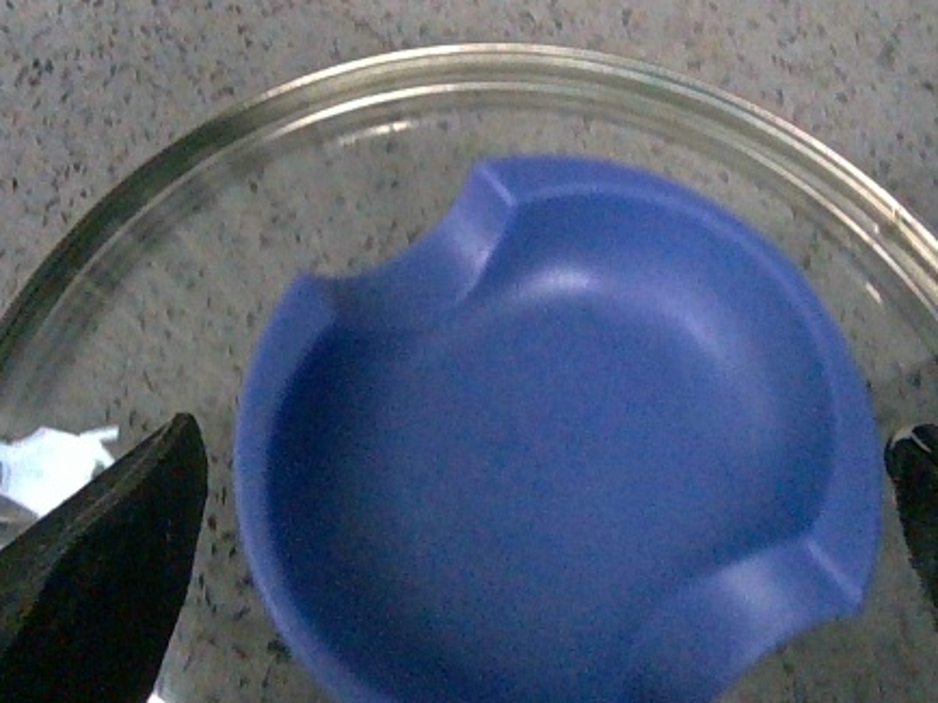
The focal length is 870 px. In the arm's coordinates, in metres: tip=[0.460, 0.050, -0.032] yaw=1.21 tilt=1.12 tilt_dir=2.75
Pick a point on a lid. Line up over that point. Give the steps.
Lid: pixel (327, 171)
Where the gripper would land: (537, 451)
Error right in the image ~ -0.031 m
Error up in the image ~ 0.060 m
Image right, in the arm's axes = (cos(yaw), sin(yaw)) = (cos(1.21), sin(1.21)) = (0.353, 0.936)
Image up, in the arm's axes = (-sin(yaw), cos(yaw)) = (-0.936, 0.353)
Move = error right * image right + error up * image up = -0.031 * (0.353, 0.936) + 0.060 * (-0.936, 0.353) = (-0.067, -0.008) m
Goal = tip + move = (0.460, 0.050) + (-0.067, -0.008) = (0.393, 0.042) m
Distance to move = sqrt((-0.067)**2 + (-0.008)**2) = 0.067 m
Lined up already (within 0.02 m)? 0.067 >= 0.02, so no
